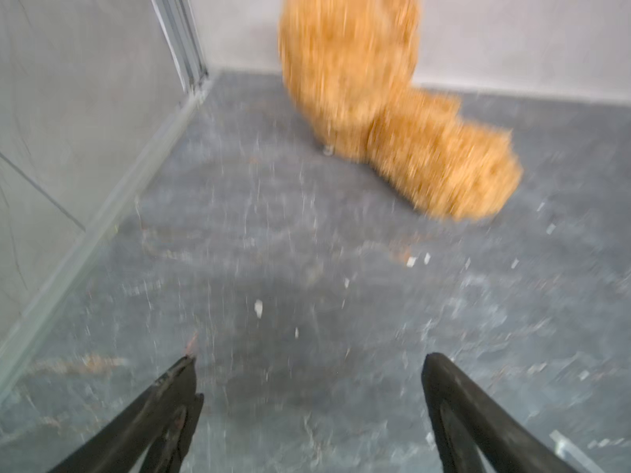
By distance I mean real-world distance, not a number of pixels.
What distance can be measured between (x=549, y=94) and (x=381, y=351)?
1.427 ft

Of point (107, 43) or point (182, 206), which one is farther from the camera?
point (107, 43)

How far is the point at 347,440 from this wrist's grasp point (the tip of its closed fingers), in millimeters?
92

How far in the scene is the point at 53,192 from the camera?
239 mm

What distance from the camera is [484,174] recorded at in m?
0.181

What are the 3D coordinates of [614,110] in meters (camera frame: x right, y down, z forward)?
(0.403, -0.160, 0.358)

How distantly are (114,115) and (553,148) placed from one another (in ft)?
1.648

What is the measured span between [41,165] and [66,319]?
5.42 inches

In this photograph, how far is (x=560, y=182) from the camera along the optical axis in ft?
0.916

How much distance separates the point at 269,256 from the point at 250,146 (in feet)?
0.458

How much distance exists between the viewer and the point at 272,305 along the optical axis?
0.201 meters

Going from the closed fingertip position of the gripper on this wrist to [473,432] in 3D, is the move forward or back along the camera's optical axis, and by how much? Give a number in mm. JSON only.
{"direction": "back", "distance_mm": 28}

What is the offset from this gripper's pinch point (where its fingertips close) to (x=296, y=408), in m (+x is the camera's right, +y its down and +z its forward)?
(-0.011, 0.053, 0.070)

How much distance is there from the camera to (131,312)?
19.6cm

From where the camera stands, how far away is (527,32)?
33.9 centimetres

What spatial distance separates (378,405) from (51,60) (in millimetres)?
380

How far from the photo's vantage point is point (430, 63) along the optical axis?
37.8 centimetres

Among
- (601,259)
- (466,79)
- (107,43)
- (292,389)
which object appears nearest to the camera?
(292,389)

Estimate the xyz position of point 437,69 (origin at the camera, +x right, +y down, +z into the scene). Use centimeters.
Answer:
(17.8, -22.8, 38.1)

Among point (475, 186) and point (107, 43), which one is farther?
point (107, 43)

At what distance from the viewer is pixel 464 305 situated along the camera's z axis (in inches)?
8.10

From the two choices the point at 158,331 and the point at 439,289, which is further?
the point at 439,289

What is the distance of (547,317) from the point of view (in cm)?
20.3

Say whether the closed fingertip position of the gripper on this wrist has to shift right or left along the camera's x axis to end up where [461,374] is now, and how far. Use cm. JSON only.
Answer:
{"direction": "right", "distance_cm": 4.6}

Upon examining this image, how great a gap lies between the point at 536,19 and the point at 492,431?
464 mm

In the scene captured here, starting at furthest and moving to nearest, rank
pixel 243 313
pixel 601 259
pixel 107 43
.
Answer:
pixel 107 43 → pixel 601 259 → pixel 243 313

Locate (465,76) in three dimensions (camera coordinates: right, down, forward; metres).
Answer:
(0.216, -0.217, 0.377)
